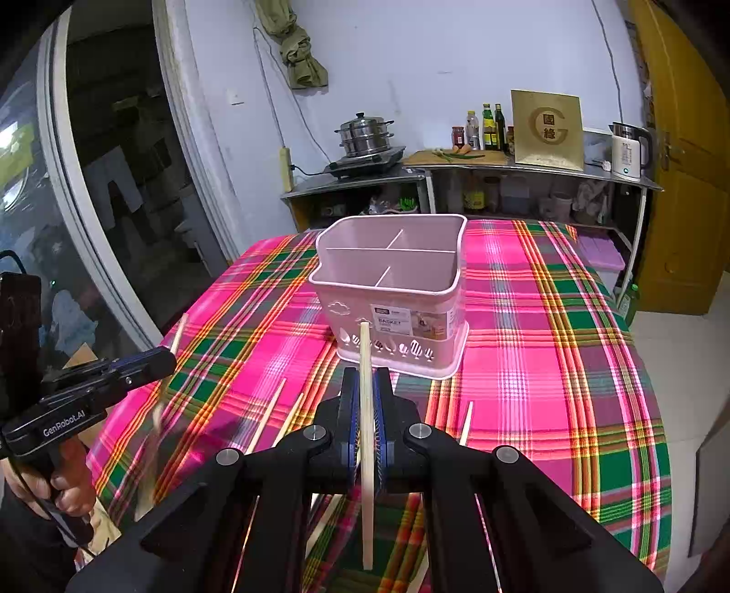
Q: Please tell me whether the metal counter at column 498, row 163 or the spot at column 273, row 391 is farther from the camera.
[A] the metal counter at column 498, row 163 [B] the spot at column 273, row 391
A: A
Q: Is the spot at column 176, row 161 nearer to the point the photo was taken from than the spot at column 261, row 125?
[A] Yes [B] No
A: B
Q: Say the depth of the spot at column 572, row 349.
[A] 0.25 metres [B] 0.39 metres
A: A
